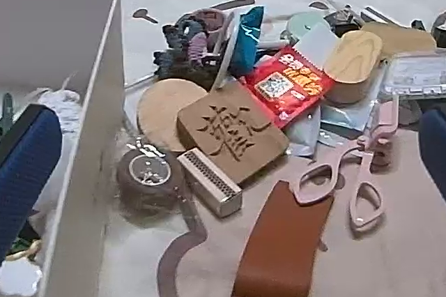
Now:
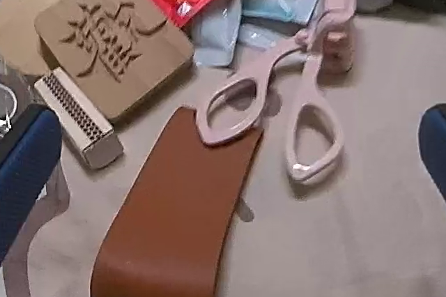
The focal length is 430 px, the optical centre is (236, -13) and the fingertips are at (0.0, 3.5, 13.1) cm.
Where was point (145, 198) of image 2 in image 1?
[264, 234]
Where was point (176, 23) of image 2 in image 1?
[278, 125]
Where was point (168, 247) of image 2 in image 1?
[282, 262]
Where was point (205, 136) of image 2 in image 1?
[298, 199]
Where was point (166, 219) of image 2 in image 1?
[278, 246]
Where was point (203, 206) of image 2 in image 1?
[300, 239]
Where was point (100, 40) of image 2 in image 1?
[226, 131]
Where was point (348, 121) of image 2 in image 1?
[388, 195]
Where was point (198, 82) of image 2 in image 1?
[289, 165]
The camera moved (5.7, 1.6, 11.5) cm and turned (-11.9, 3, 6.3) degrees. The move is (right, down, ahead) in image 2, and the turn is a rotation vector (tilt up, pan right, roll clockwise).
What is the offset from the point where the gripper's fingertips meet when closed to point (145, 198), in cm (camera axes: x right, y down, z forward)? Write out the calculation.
Match in image 1: (264, 234)
Lens distortion: too large to triangulate
Depth by eye ≈ 16.0 cm
Right of the camera ≈ -3.7 cm
Down from the camera ≈ 8.7 cm
Offset = (right, down, depth) − fingertips = (-3.7, 8.7, 16.0) − (0.0, 3.5, 13.1) = (-3.7, 5.2, 2.9) cm
Between the fingers? no
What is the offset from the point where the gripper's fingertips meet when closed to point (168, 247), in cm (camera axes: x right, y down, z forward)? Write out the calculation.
Match in image 1: (282, 262)
Lens distortion: too large to triangulate
Depth by eye ≈ 13.9 cm
Right of the camera ≈ -2.5 cm
Down from the camera ≈ 9.8 cm
Offset = (right, down, depth) − fingertips = (-2.5, 9.8, 13.9) − (0.0, 3.5, 13.1) = (-2.5, 6.3, 0.8) cm
Between the fingers? no
